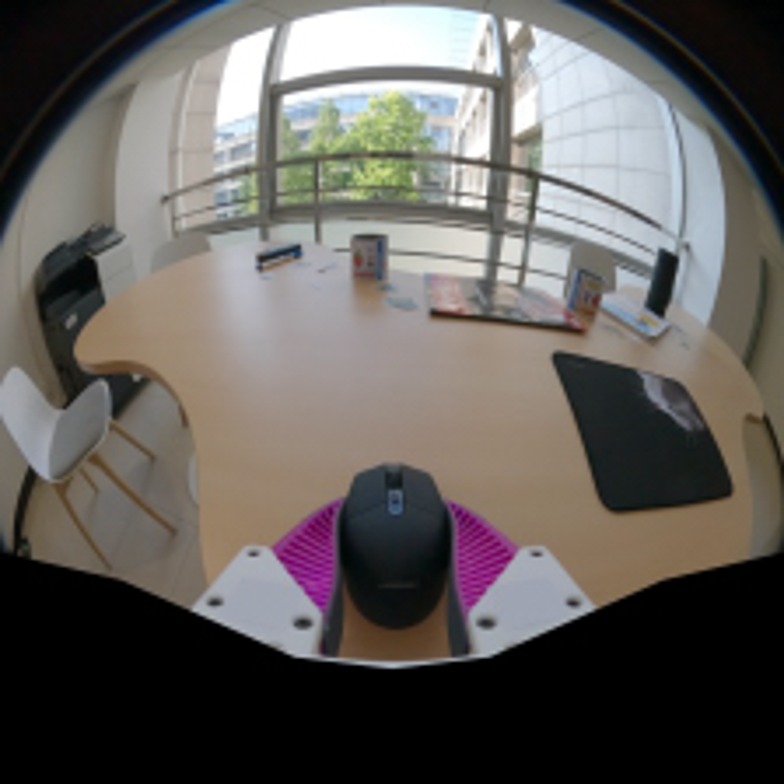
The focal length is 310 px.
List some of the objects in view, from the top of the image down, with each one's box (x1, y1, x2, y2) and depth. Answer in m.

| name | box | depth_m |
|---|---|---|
| white chair | [150, 234, 210, 273] | 1.125 |
| small card box | [350, 234, 388, 280] | 0.532 |
| white chair | [564, 242, 616, 298] | 1.200 |
| small card box | [567, 270, 606, 315] | 0.478 |

